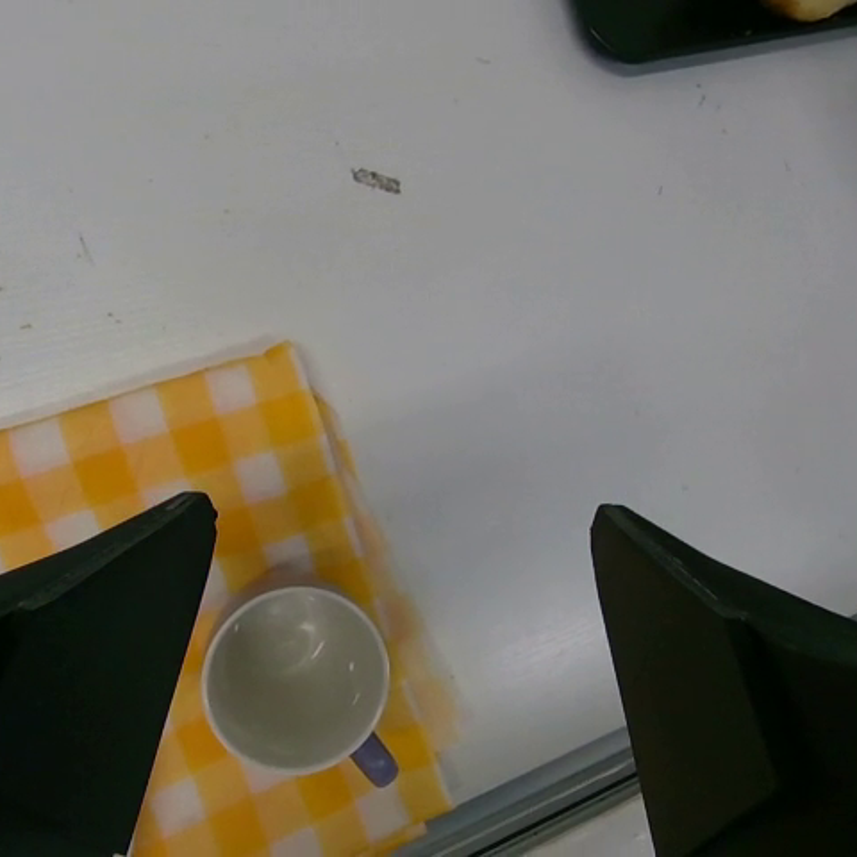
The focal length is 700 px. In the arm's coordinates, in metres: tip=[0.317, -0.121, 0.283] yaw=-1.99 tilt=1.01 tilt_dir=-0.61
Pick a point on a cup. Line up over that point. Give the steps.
Cup: at (297, 665)
Spot straight below the gripper: (285, 507)
Gap right in the image ≈ 0.008 m
Gap up in the image ≈ -0.085 m
Image right, in the arm's axes = (cos(yaw), sin(yaw)) = (cos(-1.99), sin(-1.99)) = (-0.407, -0.913)
Image up, in the arm's axes = (-sin(yaw), cos(yaw)) = (0.913, -0.407)
Move = gap right · image right + gap up · image up = 0.008 · (-0.407, -0.913) + (-0.085) · (0.913, -0.407) = (-0.081, 0.027) m
Goal = tip + move = (0.317, -0.121) + (-0.081, 0.027) = (0.236, -0.094) m
Length of the move = √((-0.081)² + 0.027²) = 0.085 m
Lined up before moving (within 0.02 m)? 0.085 ≥ 0.02, so no
